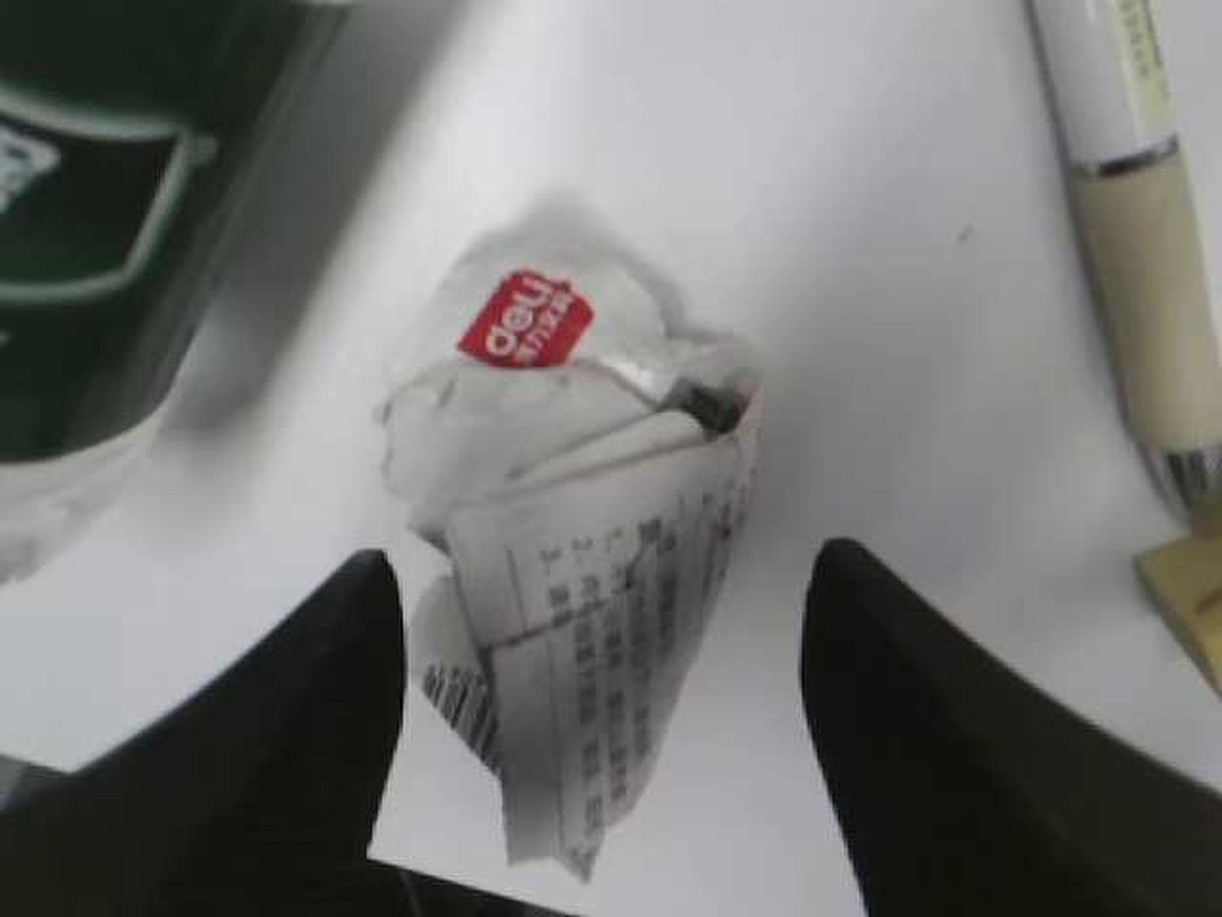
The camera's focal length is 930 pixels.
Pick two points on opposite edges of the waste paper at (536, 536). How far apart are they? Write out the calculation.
Real span ~ 7.3 cm
Edge pixels: (463, 741), (636, 259)
Span in pixels = sqrt((636 - 463)**2 + (741 - 259)**2) = 512 px
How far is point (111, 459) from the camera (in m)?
0.105
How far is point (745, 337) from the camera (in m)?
0.128
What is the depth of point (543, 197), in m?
0.123
